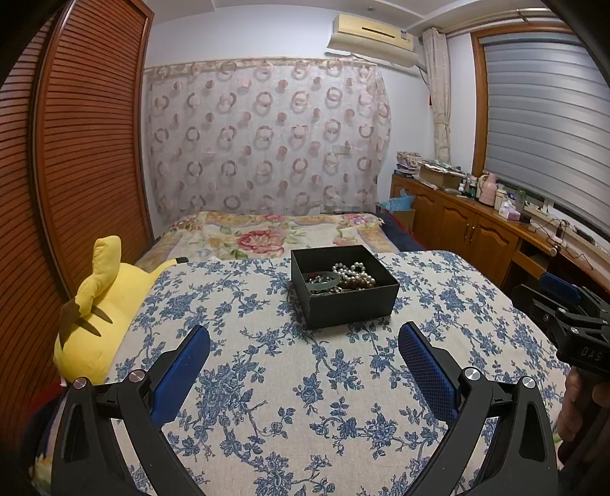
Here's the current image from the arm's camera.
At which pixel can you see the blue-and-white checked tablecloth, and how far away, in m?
No blue-and-white checked tablecloth in view.
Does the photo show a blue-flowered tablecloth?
Yes.
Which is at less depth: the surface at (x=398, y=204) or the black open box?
black open box
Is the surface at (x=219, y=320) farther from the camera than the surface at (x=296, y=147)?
No.
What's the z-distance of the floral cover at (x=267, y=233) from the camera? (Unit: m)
1.29
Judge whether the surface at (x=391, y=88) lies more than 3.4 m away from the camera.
No.
